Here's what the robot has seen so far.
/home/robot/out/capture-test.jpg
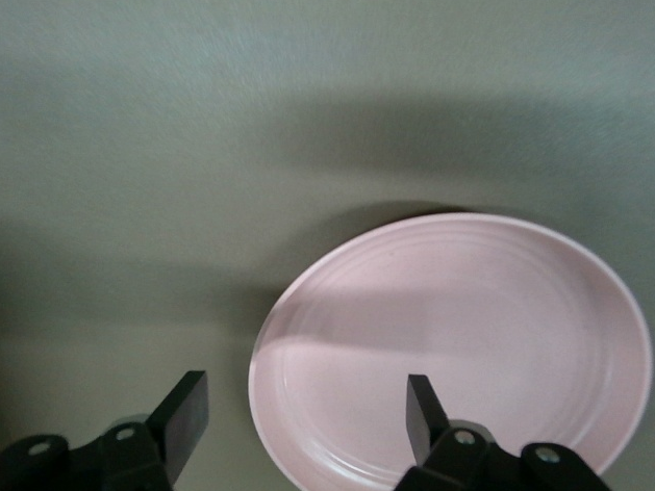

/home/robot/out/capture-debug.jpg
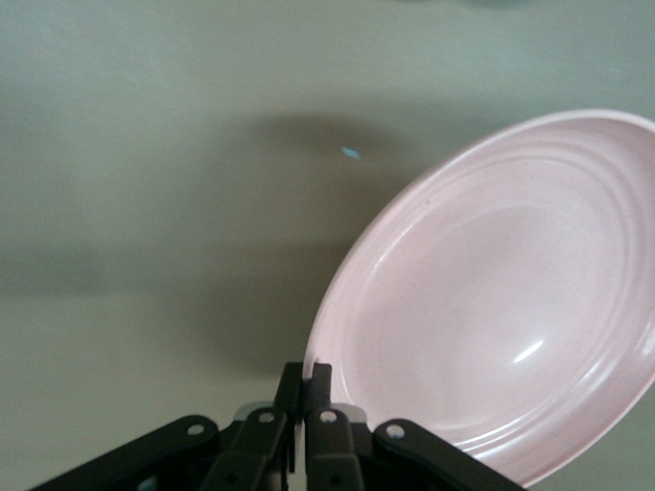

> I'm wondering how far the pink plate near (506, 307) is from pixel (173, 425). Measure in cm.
About 15.5 cm
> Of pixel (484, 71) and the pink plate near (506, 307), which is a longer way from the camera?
Pixel (484, 71)
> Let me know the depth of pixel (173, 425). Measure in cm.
About 11.4 cm
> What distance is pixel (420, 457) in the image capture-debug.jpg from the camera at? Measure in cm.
About 10.0 cm
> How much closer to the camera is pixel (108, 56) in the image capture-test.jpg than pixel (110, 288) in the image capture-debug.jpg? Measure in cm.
10.0 cm
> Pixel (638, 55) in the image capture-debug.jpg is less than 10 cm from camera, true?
No
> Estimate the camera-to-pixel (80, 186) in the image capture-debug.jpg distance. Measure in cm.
About 25.2 cm
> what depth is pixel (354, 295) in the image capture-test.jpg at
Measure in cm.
About 20.8 cm
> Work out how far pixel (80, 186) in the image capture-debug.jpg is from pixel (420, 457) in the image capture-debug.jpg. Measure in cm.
About 25.0 cm
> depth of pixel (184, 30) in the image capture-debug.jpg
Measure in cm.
About 23.1 cm
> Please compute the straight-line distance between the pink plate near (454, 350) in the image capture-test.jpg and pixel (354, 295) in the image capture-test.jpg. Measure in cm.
About 6.5 cm
